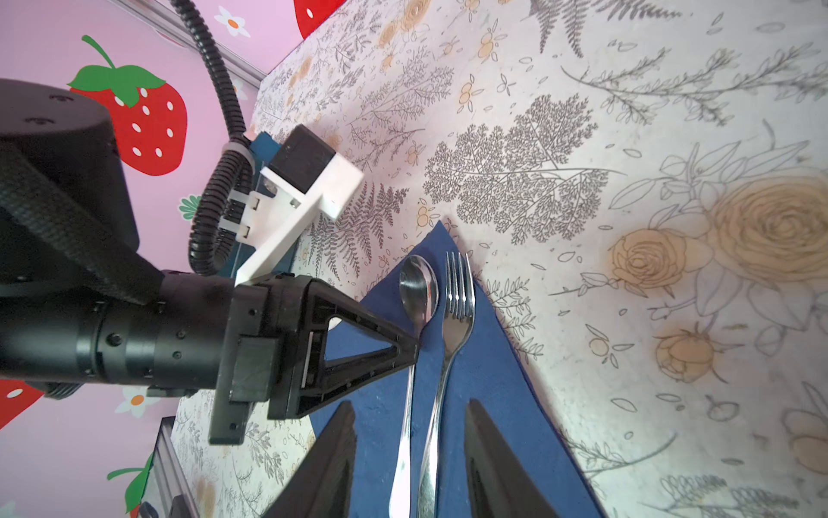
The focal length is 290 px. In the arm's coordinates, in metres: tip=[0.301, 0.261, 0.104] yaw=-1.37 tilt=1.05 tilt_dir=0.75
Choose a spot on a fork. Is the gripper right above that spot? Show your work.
Fork: at (458, 320)
Going straight down, the gripper lands at: (514, 400)
Error right in the picture ≈ -0.029 m
Error up in the picture ≈ 0.042 m
Picture right, in the arm's axes = (cos(yaw), sin(yaw)) = (cos(-1.37), sin(-1.37)) = (0.199, -0.980)
Picture up, in the arm's axes = (-sin(yaw), cos(yaw)) = (0.980, 0.199)
Move = error right × picture right + error up × picture up = -0.029 × (0.199, -0.980) + 0.042 × (0.980, 0.199) = (0.035, 0.037) m
Goal = tip + move = (0.301, 0.261) + (0.035, 0.037) = (0.336, 0.298) m
Distance to move = √(0.035² + 0.037²) = 0.051 m
Lined up (within 0.02 m)? 0.051 ≥ 0.02, so no
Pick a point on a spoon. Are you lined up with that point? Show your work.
Spoon: at (418, 279)
Going straight down, the gripper lands at: (514, 400)
Error right in the picture ≈ -0.053 m
Error up in the picture ≈ 0.070 m
Picture right, in the arm's axes = (cos(yaw), sin(yaw)) = (cos(-1.37), sin(-1.37)) = (0.199, -0.980)
Picture up, in the arm's axes = (-sin(yaw), cos(yaw)) = (0.980, 0.199)
Move = error right × picture right + error up × picture up = -0.053 × (0.199, -0.980) + 0.070 × (0.980, 0.199) = (0.058, 0.066) m
Goal = tip + move = (0.301, 0.261) + (0.058, 0.066) = (0.359, 0.327) m
Distance to move = √(0.058² + 0.066²) = 0.088 m
Lined up (within 0.02 m)? 0.088 ≥ 0.02, so no
